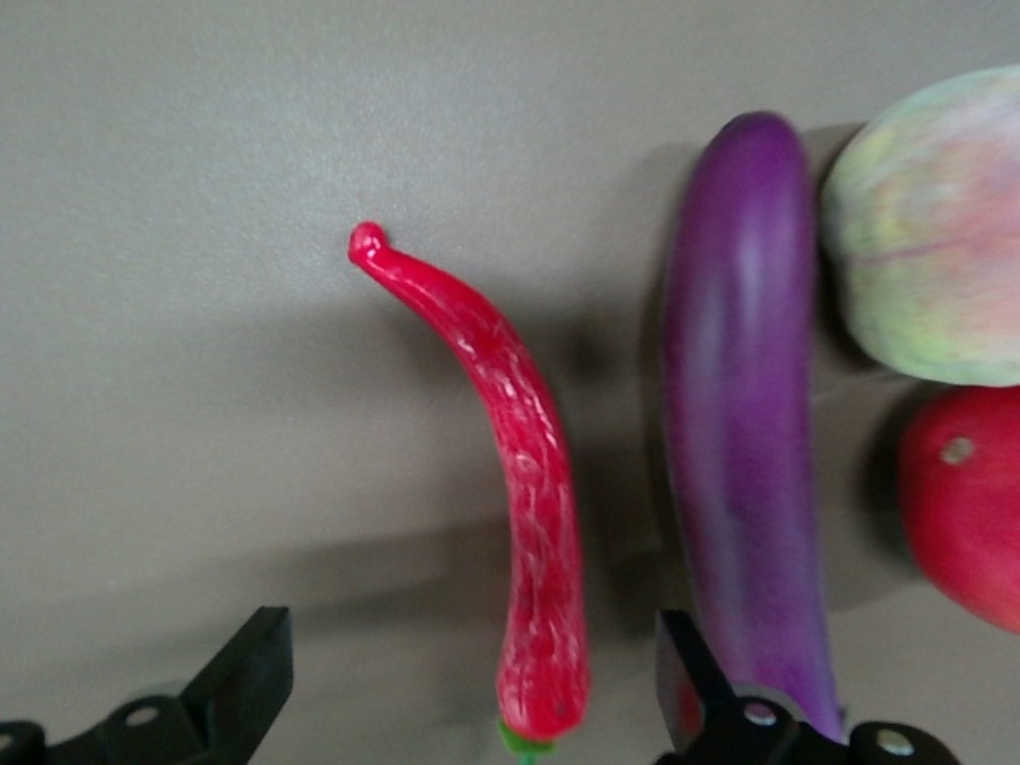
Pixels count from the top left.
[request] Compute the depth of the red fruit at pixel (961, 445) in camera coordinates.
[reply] approximately 16.5 cm
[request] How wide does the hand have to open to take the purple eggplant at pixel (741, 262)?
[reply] approximately 3.6 cm
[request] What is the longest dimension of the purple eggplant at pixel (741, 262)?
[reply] approximately 15.8 cm
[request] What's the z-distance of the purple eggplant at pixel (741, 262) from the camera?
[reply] approximately 15.1 cm
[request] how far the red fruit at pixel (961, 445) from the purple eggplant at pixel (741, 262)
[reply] approximately 8.1 cm
